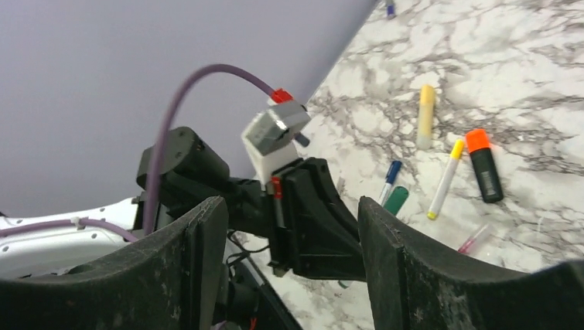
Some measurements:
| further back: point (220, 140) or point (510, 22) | Point (220, 140) |
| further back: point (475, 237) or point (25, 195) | Point (25, 195) |
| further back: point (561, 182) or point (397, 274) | Point (561, 182) |
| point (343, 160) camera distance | 24.6 inches |
